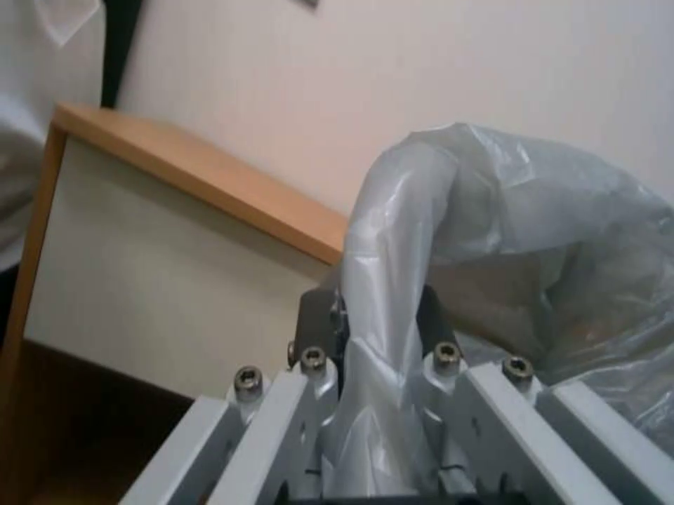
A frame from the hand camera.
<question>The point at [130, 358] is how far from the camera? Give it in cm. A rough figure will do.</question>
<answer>It's roughly 33 centimetres from the lens.</answer>
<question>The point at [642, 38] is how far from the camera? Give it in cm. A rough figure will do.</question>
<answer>It's roughly 63 centimetres from the lens.</answer>
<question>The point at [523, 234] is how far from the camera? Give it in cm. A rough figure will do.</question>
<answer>It's roughly 13 centimetres from the lens.</answer>
